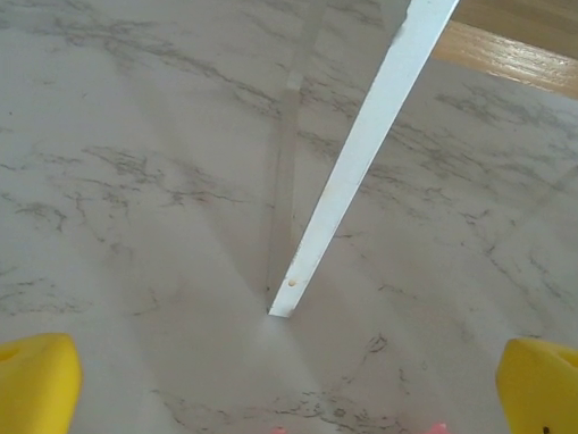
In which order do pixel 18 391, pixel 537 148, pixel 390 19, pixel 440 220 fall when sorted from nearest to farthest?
pixel 18 391
pixel 390 19
pixel 440 220
pixel 537 148

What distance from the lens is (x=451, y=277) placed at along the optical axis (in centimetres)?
28.3

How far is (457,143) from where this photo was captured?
381 mm

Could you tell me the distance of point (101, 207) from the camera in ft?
0.801

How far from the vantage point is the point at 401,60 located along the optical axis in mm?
123

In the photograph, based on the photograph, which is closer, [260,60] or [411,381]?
[411,381]

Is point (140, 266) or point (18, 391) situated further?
point (140, 266)

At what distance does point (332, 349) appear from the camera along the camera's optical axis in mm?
229

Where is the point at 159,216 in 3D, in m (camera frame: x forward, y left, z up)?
(0.251, 0.073, 0.000)

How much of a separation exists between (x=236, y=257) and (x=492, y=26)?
16.9 cm

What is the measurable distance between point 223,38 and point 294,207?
19.0 cm

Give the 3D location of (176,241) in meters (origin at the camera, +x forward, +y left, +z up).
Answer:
(0.244, 0.062, -0.013)

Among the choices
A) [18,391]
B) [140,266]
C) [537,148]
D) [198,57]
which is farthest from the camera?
[537,148]

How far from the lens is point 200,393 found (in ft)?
0.647

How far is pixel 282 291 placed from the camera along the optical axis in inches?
8.23

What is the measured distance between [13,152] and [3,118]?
1.17 inches

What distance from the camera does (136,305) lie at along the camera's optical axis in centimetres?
21.5

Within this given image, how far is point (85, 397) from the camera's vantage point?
0.183 metres

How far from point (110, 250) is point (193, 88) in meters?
0.153

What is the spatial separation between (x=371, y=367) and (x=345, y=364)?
15mm

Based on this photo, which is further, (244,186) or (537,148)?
(537,148)

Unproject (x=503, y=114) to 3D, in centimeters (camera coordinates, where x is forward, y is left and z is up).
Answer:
(43.7, -21.0, 10.1)

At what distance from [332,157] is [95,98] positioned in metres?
0.167
